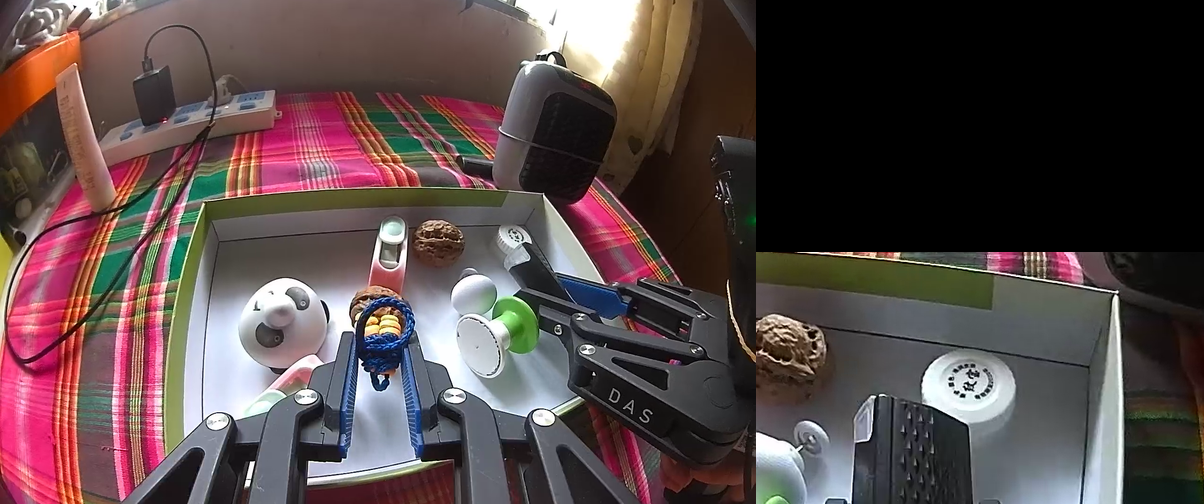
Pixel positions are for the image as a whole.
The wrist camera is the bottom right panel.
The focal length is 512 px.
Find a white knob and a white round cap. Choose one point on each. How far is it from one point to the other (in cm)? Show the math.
White knob: pixel (763, 466), depth ≈ 12.6 cm
White round cap: pixel (966, 387), depth ≈ 14.2 cm
Gap in the image plane ≈ 5.7 cm
Depth gap = 14.2 - 12.6 = 1.6 cm
Total distance = √(gap in the image plane² + depth gap²) = √(5.7² + 1.6²) = 5.9 cm
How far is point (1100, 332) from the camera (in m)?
0.151
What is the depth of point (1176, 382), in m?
0.160
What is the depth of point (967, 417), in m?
0.136
